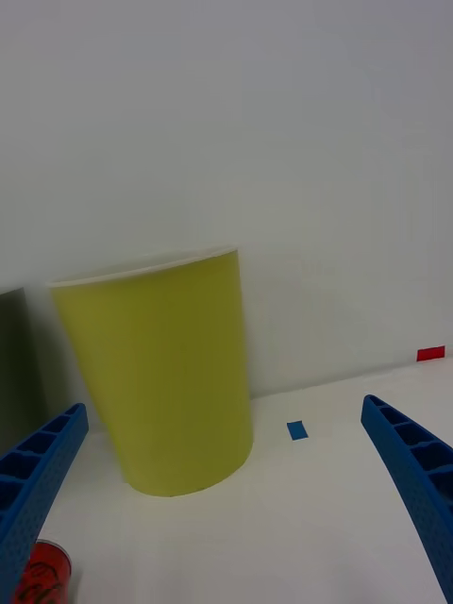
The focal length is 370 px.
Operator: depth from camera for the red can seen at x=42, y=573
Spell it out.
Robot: Twenty-five centimetres.
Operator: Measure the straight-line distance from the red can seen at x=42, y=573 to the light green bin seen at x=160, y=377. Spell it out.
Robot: Sixteen centimetres.
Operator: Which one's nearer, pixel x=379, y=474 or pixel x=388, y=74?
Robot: Pixel x=379, y=474.
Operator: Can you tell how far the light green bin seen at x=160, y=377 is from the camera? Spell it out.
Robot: Thirty-four centimetres.
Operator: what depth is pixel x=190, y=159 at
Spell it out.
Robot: Forty-six centimetres.
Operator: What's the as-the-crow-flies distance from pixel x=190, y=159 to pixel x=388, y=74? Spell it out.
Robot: Twenty-seven centimetres.
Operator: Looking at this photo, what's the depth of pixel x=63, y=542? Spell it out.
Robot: Thirty-four centimetres.
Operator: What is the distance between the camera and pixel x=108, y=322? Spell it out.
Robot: Thirty-two centimetres.
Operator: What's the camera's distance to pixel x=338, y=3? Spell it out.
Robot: Forty-three centimetres.
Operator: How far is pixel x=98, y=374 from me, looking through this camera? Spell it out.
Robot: Thirty-five centimetres.
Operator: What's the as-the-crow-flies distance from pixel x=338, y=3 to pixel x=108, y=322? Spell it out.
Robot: Forty-six centimetres.
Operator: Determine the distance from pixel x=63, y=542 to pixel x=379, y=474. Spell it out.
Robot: Thirty centimetres.
